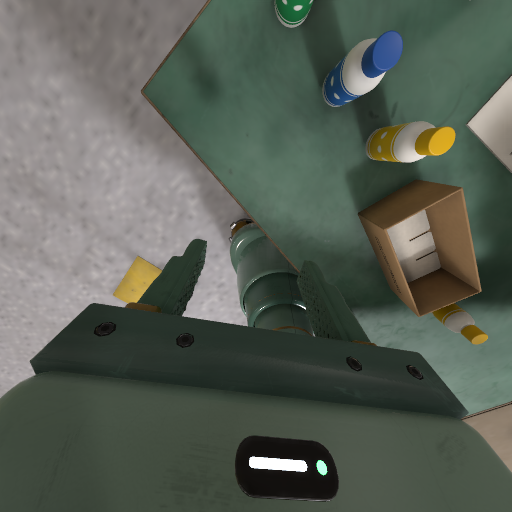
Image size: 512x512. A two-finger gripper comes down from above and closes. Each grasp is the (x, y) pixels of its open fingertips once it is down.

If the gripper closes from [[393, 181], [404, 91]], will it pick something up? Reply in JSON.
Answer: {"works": false, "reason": "slips"}

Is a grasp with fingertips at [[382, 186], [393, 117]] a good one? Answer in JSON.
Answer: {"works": false, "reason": "misses"}

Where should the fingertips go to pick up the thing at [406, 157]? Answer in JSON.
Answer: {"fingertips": [[405, 172], [423, 108]]}

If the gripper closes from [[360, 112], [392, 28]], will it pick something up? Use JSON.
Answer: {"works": true}

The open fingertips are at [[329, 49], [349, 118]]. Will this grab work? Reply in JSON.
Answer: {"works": false, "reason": "slips"}

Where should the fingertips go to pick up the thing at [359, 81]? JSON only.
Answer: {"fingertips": [[352, 31], [374, 101]]}

